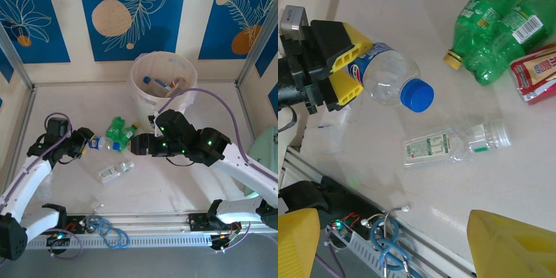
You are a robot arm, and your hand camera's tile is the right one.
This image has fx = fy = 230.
Looking at the image, is the green-and-white label at pixel (431,147) situated on the gripper's left or right? Return JSON.
=> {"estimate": "right"}
Suppose you drive the end effector forward by 0.37 m. Would you still come up short of the green-and-white label at pixel (431,147)? Return JSON.
=> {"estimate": false}
